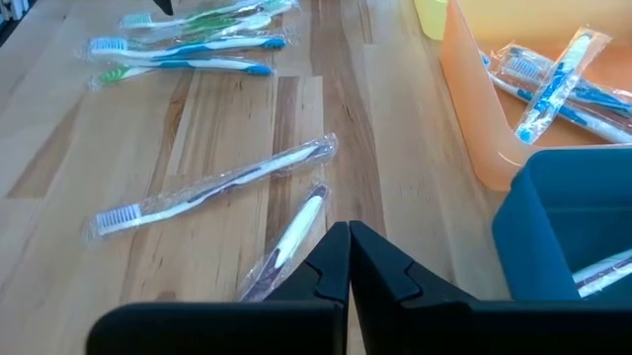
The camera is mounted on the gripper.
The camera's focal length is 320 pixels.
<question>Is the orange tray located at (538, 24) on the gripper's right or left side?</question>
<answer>Right</answer>
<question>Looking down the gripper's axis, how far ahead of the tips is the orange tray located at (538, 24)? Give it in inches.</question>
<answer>Around 9.9 in</answer>
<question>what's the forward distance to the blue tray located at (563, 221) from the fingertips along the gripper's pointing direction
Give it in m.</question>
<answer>Around 0.108 m</answer>
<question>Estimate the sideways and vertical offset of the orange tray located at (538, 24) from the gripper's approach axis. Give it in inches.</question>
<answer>8.0 in to the right / 3.5 in up</answer>
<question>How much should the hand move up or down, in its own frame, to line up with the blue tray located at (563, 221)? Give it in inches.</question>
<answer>2.1 in down</answer>
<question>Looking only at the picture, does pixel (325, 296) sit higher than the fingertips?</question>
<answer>No</answer>
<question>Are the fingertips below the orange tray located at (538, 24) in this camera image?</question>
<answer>Yes</answer>
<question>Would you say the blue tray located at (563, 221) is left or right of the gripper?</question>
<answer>Right</answer>
